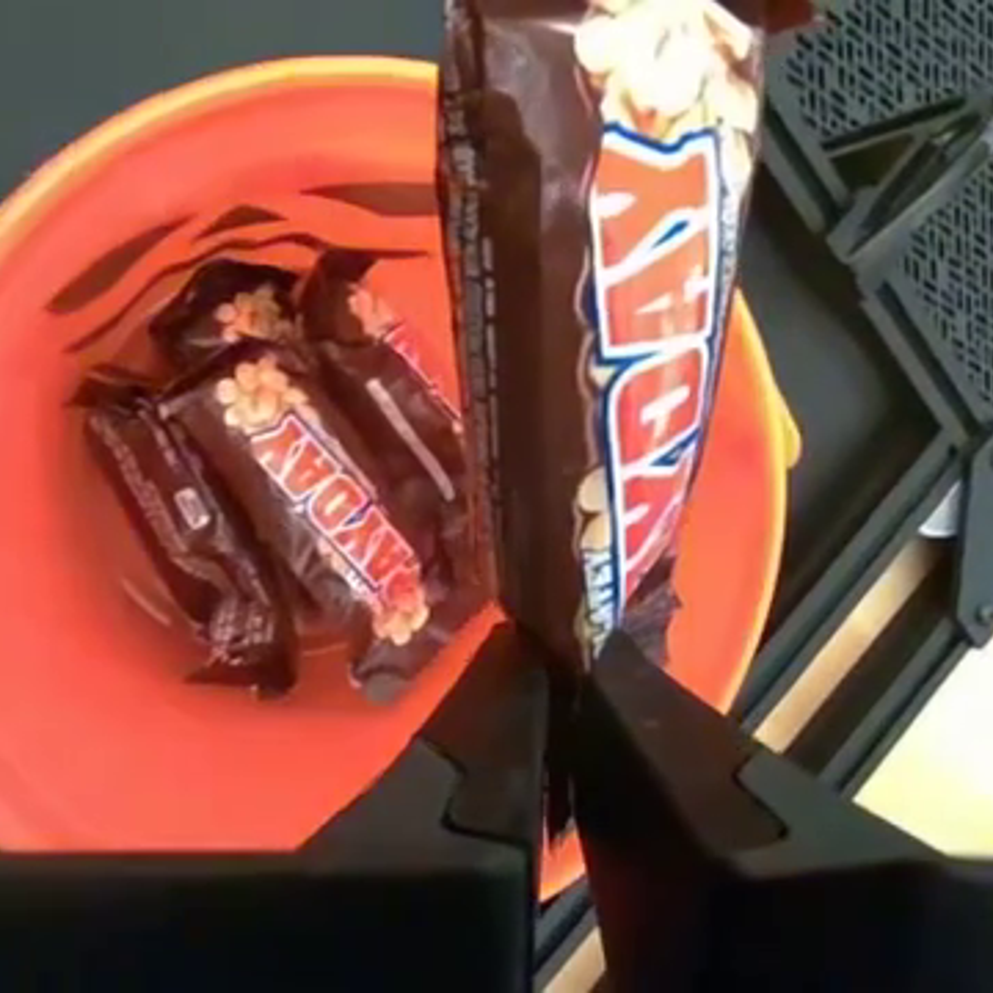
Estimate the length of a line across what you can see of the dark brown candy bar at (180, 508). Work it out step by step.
Physical span: about 8.3 cm
Edges: (123, 376), (260, 692)
Apparent span = sqrt((260 - 123)^2 + (692 - 376)^2) = 344 px
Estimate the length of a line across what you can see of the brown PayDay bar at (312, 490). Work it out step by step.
Physical span: about 8.5 cm
Edges: (219, 359), (432, 658)
Apparent span = sqrt((432 - 219)^2 + (658 - 359)^2) = 367 px
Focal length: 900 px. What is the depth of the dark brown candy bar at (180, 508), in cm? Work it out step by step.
Distance from the camera = focal length * physical span / apparent span = 900 * 8.3 / 344 = 21.7 cm
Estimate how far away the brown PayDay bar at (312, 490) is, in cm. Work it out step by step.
Distance from the camera = focal length * physical span / apparent span = 900 * 8.5 / 367 = 20.8 cm
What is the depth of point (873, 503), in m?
0.31
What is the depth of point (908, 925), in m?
0.04
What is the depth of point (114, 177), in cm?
12.6
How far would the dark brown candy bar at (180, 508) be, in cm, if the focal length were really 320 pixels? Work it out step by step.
Distance from the camera = focal length * physical span / apparent span = 320 * 8.3 / 344 = 7.7 cm
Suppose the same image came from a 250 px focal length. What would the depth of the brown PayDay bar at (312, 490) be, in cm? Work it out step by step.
Distance from the camera = focal length * physical span / apparent span = 250 * 8.5 / 367 = 5.8 cm
